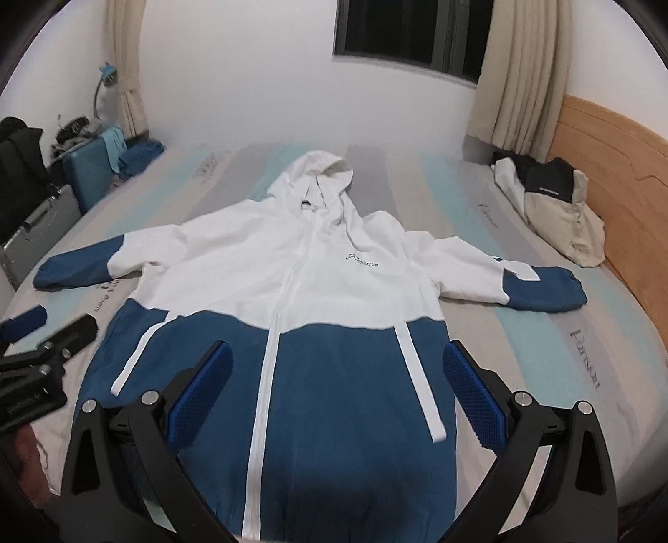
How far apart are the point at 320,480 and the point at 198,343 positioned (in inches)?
9.20

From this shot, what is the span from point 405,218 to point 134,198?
91.5 centimetres

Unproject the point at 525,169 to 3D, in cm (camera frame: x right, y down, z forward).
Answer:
(75.0, -41.6, 79.4)

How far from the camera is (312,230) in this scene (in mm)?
582

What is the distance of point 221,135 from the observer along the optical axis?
99.6 cm

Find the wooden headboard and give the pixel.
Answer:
(618, 167)

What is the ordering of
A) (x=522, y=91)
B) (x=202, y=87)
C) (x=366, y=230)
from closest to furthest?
(x=366, y=230), (x=522, y=91), (x=202, y=87)

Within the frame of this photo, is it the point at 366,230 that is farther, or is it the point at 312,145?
the point at 312,145

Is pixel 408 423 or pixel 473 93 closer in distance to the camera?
pixel 408 423

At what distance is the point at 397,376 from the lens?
0.303 metres

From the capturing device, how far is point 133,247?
452mm

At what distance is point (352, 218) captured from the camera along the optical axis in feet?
1.985

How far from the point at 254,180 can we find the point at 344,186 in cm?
30.2

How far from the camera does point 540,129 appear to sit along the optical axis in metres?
0.840

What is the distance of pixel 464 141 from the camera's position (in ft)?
3.398

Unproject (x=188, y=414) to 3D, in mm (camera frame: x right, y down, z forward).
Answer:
(-50, 47, 65)

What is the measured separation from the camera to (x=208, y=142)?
1.012m

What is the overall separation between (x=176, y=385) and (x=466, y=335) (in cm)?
40.8
